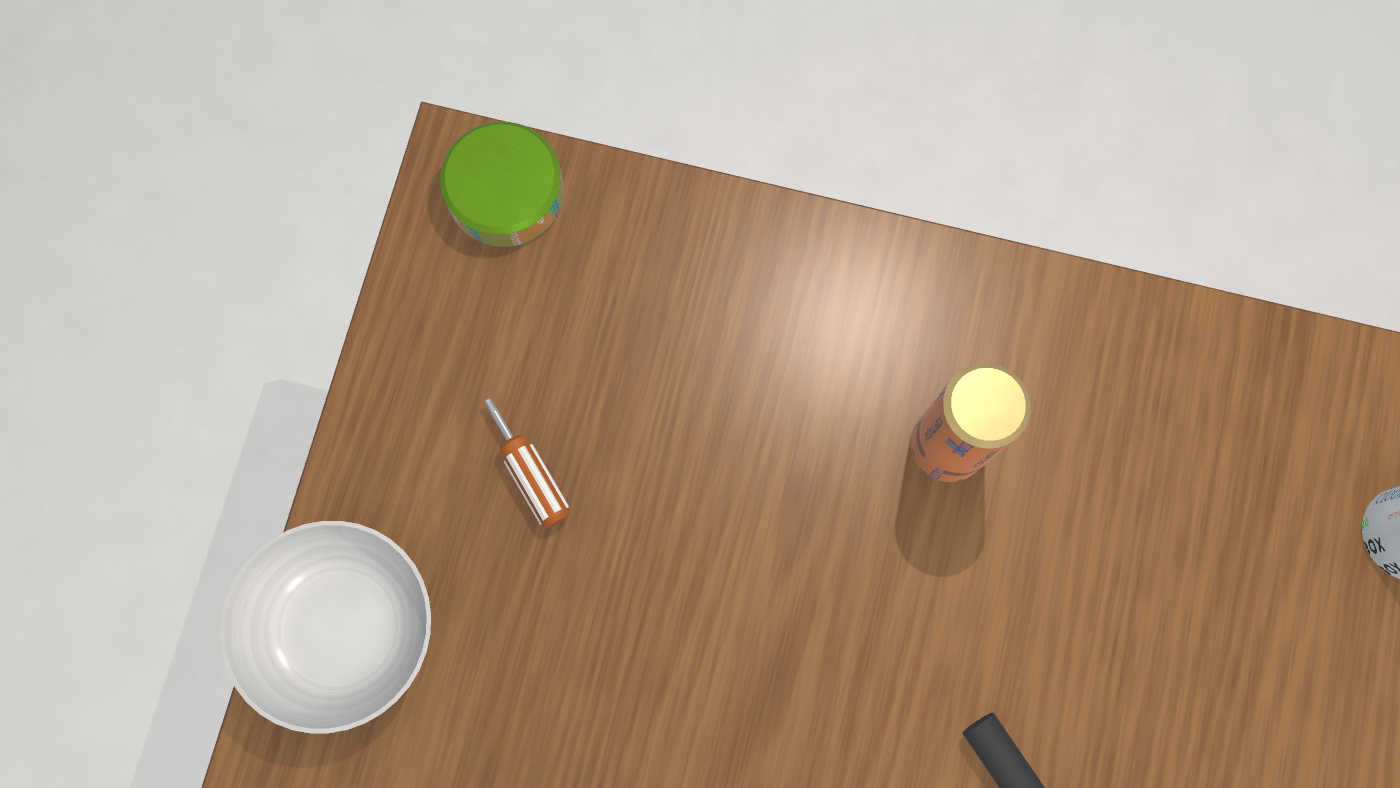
In camera coordinates, the can at pixel (502, 184) has a depth of 94 centimetres.
The z-distance from the camera to the screwdriver at pixel (531, 475) is 91 centimetres.
The vector from the screwdriver at pixel (531, 475) to the can at pixel (502, 184) has a length of 21 centimetres.
Along the camera's viewing axis, the bowl at pixel (325, 627) is 91 centimetres out.
The distance between the lens and the surface at (411, 715) is 90 centimetres.
